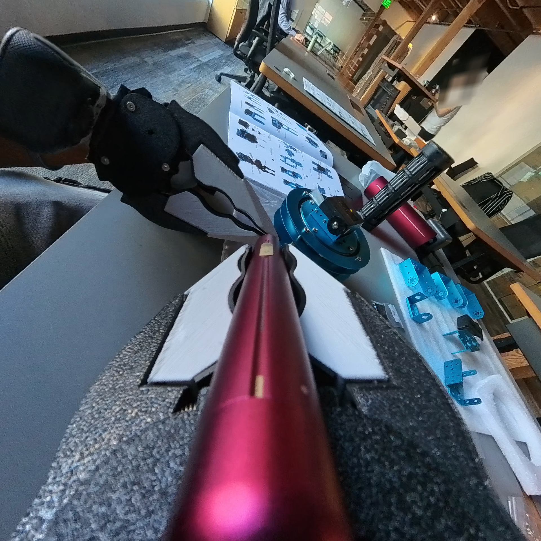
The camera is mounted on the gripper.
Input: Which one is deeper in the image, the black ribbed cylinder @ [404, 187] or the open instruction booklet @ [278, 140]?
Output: the open instruction booklet
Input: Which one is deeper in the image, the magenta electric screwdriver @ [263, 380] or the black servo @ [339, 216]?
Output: the black servo
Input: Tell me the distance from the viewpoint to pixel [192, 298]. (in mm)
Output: roughly 91mm
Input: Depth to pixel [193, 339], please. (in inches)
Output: roughly 2.9in
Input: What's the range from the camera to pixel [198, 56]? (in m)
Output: roughly 2.746m
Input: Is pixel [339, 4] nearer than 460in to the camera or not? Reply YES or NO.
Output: YES
